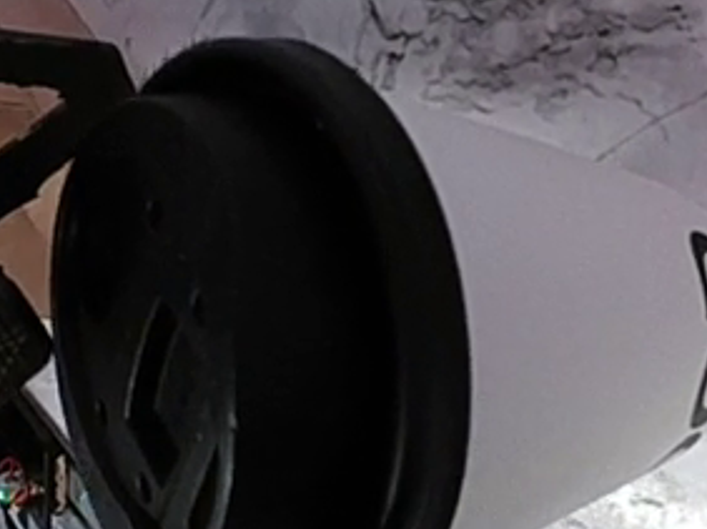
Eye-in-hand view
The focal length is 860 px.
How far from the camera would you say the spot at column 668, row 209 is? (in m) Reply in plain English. The spot at column 668, row 209 sits about 0.149 m away.
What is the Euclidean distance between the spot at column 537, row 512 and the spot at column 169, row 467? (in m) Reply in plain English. Approximately 0.049 m.
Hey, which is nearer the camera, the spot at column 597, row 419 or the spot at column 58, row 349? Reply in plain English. The spot at column 597, row 419 is nearer.
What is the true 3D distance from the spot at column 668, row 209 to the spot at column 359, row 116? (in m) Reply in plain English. Straight line: 0.074 m.
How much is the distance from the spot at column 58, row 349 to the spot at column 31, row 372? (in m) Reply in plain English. Looks like 0.019 m.
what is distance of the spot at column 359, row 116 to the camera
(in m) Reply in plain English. 0.101 m.
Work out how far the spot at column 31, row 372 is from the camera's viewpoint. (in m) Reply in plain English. 0.121 m.
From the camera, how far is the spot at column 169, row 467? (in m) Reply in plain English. I'd say 0.111 m.
